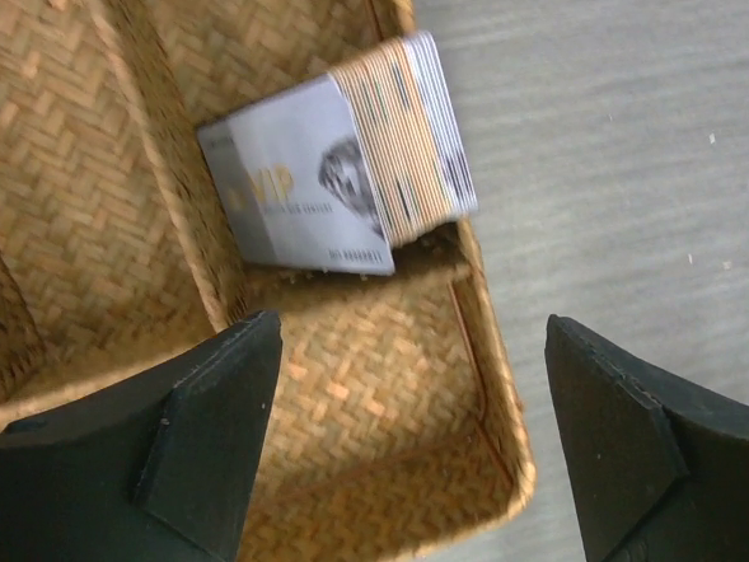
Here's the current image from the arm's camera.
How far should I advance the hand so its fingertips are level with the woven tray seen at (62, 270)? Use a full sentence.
In the pointing direction, the distance still to close between the jaws and the woven tray seen at (62, 270) is 53 mm.
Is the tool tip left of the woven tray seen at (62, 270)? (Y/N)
N
